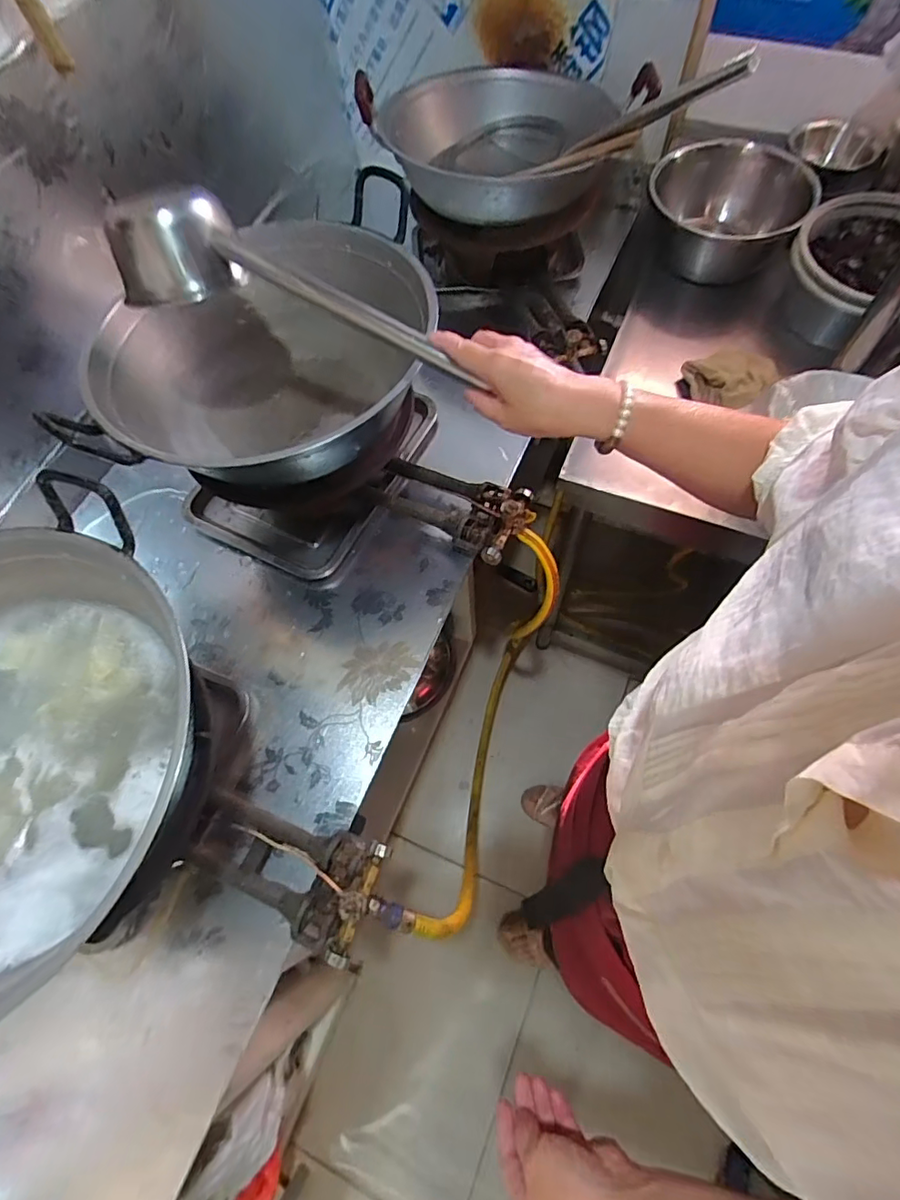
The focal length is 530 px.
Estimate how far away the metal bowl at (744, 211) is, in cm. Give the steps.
Opposite edges: (648, 198), (820, 198)
Actual span ≈ 29.1 cm
Span in pixels = 820 - 648 = 172 px
Distance from the camera = focal length * actual span / span in pixels = 530 * 29.1 / 172 = 89.7 cm
